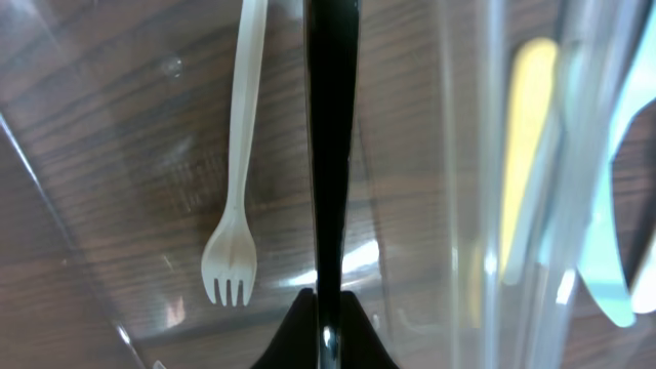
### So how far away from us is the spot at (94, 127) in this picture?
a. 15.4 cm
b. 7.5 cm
a.

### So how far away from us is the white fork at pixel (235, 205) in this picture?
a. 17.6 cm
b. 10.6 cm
a.

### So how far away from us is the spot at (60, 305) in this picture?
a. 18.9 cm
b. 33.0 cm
a.

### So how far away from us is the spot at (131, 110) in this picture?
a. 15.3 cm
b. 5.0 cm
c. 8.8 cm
a.

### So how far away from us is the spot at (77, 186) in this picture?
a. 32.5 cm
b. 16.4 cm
b.

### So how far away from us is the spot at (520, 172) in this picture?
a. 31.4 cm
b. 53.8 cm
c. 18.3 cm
c.

